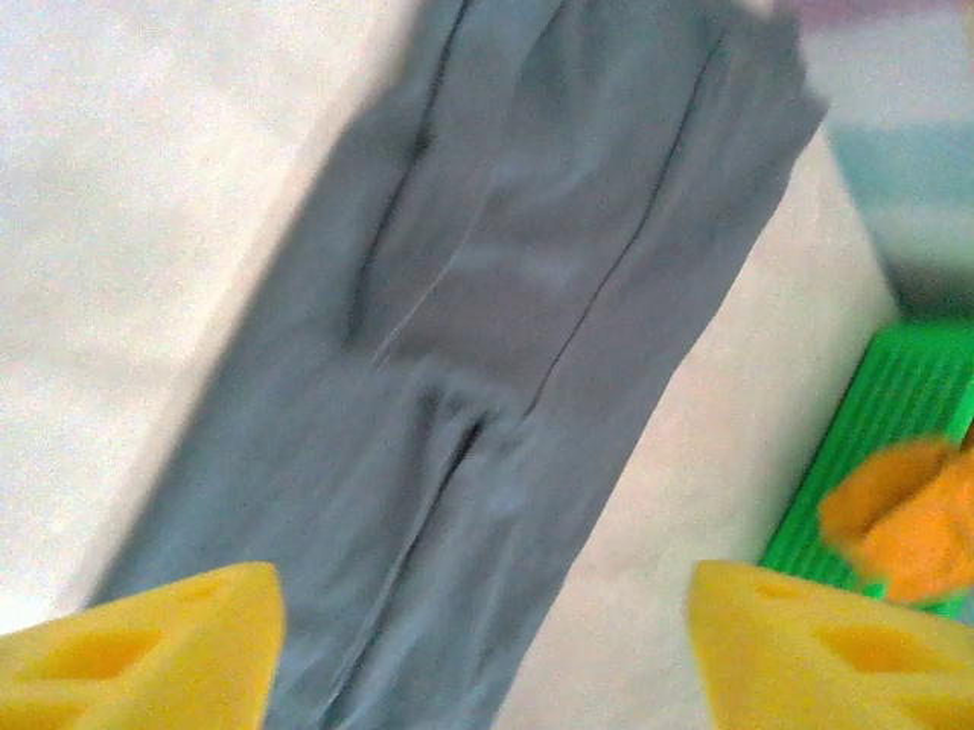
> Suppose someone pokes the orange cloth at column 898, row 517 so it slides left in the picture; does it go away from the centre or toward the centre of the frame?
toward the centre
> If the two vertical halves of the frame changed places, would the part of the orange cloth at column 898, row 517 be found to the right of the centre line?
no
